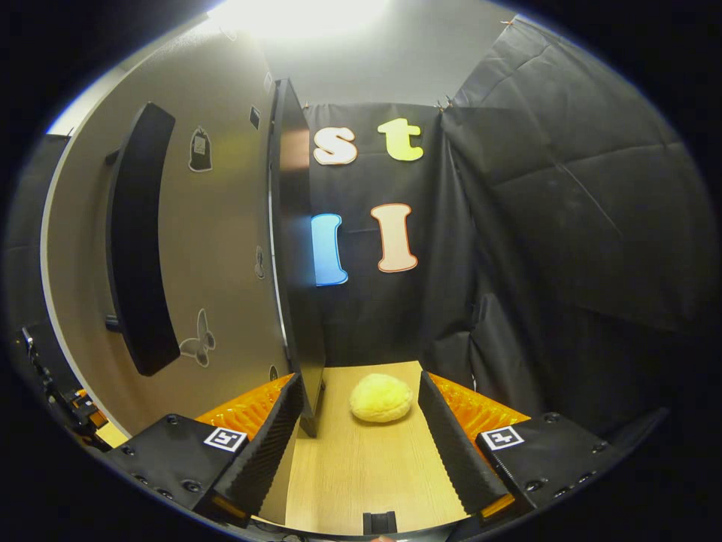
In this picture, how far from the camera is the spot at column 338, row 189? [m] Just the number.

0.794

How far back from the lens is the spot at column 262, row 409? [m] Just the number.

0.092

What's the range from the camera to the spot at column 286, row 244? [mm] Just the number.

354

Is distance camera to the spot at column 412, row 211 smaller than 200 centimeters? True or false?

True.

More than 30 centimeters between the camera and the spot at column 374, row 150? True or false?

True.

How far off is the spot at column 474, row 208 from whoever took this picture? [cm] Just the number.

75.1

